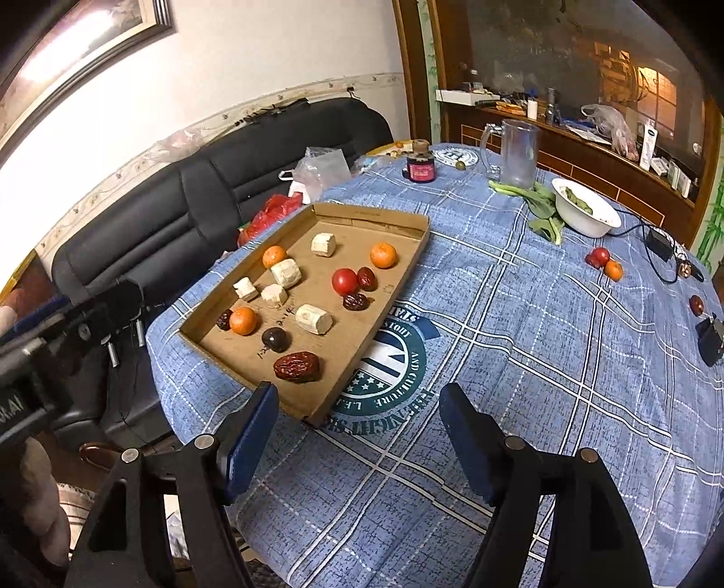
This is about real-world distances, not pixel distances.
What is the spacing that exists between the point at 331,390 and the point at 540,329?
23.2 centimetres

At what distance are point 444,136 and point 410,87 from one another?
0.356m

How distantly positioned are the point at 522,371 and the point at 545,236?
23.4 cm

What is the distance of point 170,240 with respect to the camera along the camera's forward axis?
93.0cm

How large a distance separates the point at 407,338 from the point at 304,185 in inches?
30.86

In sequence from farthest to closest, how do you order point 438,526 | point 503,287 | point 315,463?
point 503,287
point 315,463
point 438,526

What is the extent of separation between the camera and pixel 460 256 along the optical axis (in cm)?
35.4

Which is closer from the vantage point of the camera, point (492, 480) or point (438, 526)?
point (492, 480)

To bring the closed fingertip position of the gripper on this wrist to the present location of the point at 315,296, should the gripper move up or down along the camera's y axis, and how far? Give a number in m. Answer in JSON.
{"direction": "up", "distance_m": 0.055}

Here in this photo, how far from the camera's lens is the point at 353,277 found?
315mm

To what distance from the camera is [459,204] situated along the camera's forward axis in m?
0.445

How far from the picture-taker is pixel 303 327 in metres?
0.288

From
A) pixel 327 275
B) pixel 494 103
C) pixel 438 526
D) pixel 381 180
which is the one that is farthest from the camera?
pixel 494 103

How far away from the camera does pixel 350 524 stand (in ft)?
0.546

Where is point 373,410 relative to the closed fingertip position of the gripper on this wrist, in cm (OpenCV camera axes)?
(1.3, 5.2, 10.7)

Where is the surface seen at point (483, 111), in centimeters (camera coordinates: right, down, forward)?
(52.9, -84.4, 85.2)

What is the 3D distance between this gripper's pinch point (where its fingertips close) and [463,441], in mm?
58

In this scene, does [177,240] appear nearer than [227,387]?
No

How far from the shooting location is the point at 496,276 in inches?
12.47

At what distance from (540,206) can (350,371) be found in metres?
0.447

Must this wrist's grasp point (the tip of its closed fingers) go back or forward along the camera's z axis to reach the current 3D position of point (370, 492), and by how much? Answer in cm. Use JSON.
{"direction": "forward", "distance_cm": 5.4}

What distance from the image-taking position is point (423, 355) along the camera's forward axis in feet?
0.871

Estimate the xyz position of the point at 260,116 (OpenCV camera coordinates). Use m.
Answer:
(-0.463, -0.931, 1.025)

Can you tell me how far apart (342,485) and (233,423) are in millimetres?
154

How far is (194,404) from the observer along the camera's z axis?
250 mm

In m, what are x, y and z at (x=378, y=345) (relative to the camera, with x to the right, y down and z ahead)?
(0.021, 0.034, 0.281)

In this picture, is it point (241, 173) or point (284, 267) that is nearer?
point (284, 267)
